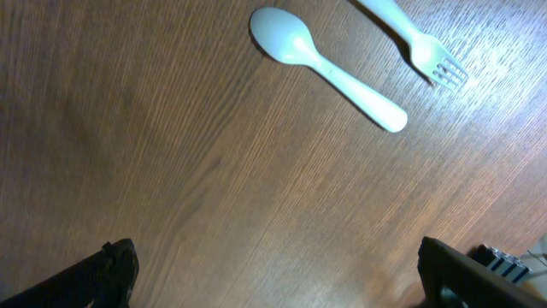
Prompt: If the photo were rotated 180 degrees, which side of the fork located at [433, 61] would the white spoon located at [282, 34] be on, left or right?
Response: Right.

Prompt: From the wrist camera's view, on which side of the gripper, right or left, could another object sit while sharing the fork located at [433, 61]'s side?
Response: Right.

